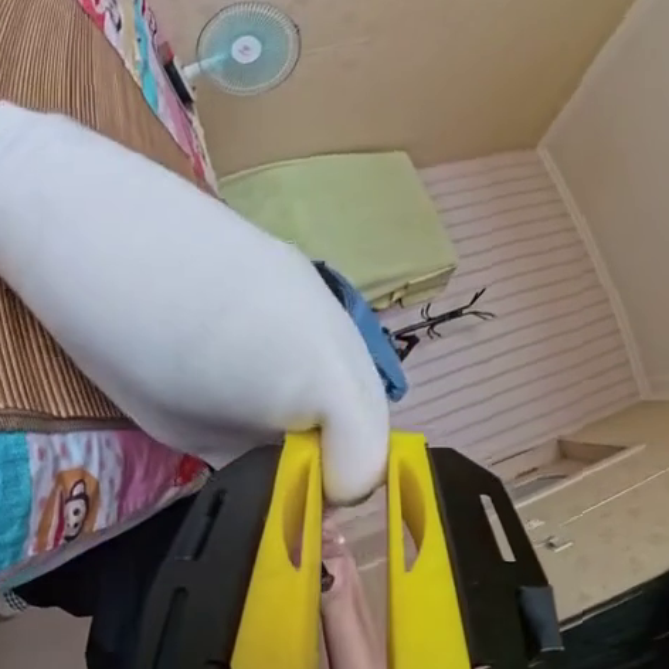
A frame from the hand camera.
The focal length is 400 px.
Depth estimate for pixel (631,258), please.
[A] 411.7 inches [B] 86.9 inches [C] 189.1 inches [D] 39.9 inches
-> B
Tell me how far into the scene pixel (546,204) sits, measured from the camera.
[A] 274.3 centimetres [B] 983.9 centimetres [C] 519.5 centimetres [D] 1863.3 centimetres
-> A
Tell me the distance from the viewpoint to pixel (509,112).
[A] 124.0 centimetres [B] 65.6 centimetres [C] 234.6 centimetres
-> C
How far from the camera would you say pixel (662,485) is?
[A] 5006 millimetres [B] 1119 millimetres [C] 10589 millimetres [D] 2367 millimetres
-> B
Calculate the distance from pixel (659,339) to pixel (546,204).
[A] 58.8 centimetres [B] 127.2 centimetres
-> B
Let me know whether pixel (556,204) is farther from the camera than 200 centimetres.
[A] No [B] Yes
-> B
